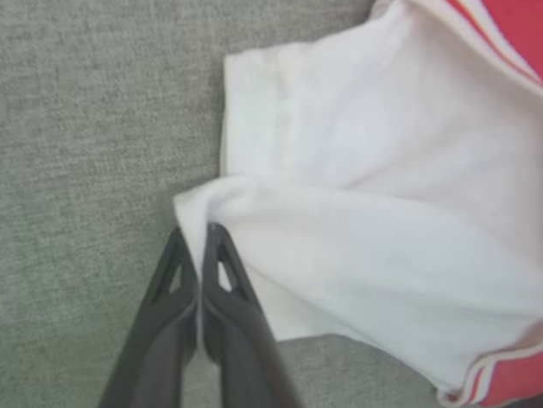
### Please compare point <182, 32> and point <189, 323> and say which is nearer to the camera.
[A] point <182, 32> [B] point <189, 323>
B

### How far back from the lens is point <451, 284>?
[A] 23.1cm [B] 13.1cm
B

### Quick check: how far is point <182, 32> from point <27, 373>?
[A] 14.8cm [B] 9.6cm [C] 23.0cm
B

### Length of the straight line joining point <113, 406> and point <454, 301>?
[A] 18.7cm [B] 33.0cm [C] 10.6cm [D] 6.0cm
C

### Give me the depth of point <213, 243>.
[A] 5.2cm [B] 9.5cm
B

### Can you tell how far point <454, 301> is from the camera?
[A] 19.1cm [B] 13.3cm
B

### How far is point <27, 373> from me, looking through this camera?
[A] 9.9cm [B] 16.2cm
A

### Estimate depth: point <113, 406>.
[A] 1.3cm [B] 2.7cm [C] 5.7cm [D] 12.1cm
C

